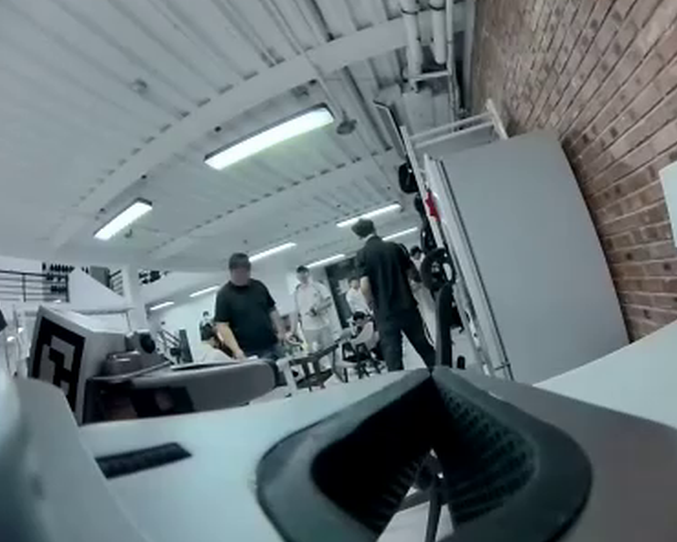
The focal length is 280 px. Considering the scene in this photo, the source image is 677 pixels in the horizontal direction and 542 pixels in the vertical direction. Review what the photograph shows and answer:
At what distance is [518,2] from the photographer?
680mm

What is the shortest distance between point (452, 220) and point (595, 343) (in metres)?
0.728

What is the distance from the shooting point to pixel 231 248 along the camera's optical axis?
461.6cm

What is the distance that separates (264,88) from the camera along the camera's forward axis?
1.994m

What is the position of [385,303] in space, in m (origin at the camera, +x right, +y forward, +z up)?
(0.371, 2.275, -0.267)

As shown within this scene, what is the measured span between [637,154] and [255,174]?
12.258ft

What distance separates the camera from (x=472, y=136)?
145.1cm

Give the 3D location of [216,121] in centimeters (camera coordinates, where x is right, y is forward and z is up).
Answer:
(-108.8, 219.3, 119.1)

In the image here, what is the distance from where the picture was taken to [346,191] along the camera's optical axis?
3.853 meters

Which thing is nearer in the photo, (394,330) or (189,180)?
(394,330)

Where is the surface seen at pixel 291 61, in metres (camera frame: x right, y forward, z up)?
(-0.461, 1.860, 1.567)

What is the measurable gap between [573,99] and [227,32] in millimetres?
2128

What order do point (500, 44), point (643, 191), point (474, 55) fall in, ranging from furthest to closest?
point (474, 55) → point (500, 44) → point (643, 191)

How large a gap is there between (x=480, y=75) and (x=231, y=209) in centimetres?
389.3

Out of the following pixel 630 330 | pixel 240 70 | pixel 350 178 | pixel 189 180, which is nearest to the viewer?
pixel 630 330

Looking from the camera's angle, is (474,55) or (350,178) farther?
(350,178)

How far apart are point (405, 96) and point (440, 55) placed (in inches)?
21.23

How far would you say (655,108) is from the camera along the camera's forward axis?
0.313 meters

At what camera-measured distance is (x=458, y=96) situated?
1.927 m

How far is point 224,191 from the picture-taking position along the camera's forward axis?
3.747 meters

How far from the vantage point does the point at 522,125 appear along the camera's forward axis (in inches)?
45.67

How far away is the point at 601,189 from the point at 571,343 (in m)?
0.605

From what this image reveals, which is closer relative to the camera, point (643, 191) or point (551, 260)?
point (643, 191)
